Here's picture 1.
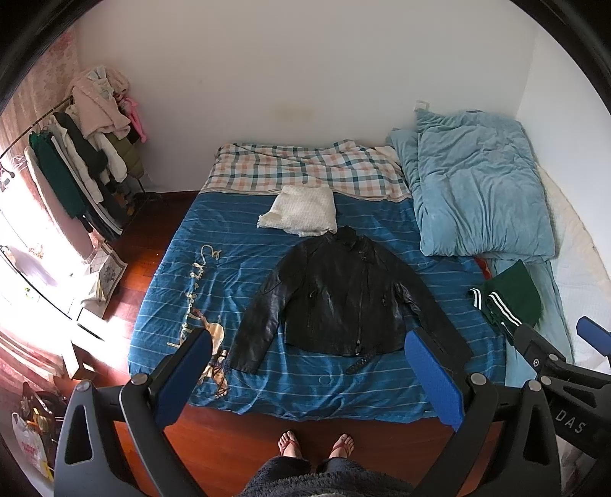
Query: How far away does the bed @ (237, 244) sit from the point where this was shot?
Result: 94.3cm.
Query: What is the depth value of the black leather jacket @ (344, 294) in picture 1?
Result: 81.1cm.
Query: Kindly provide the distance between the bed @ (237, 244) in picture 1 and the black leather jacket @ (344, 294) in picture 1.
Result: 47.7cm.
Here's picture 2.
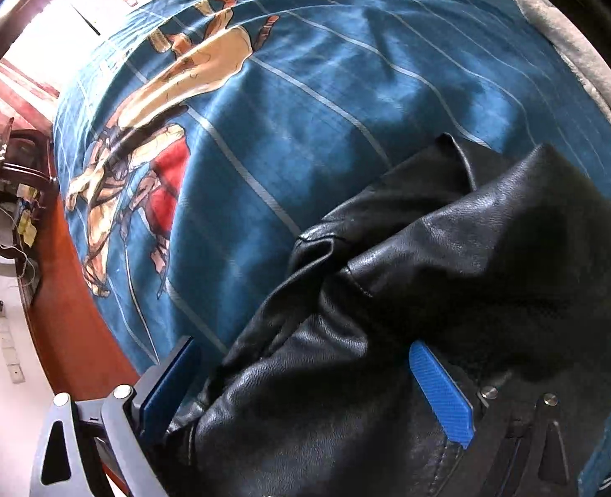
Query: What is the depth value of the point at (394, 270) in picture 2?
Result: 9.9cm.
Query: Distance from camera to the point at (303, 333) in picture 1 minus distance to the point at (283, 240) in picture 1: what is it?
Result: -23.2cm.
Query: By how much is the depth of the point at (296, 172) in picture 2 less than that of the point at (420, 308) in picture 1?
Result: 63.3cm.
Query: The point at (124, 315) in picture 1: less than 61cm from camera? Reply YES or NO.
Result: NO.
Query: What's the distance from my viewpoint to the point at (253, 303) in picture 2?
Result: 12.7cm.
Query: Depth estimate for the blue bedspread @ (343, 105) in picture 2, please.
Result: 13.8cm.
